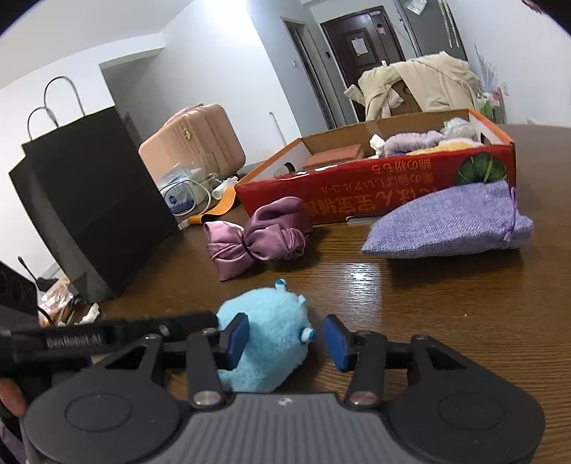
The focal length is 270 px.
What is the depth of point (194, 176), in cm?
61.6
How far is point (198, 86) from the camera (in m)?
2.69
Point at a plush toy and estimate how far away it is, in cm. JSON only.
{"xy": [268, 332], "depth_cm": 13.4}
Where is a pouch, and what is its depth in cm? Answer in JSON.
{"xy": [450, 225], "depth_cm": 16.3}
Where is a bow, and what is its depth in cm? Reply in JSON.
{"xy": [257, 239], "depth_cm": 25.6}
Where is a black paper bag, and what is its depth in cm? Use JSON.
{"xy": [89, 200], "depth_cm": 35.4}
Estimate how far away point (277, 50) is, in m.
2.31
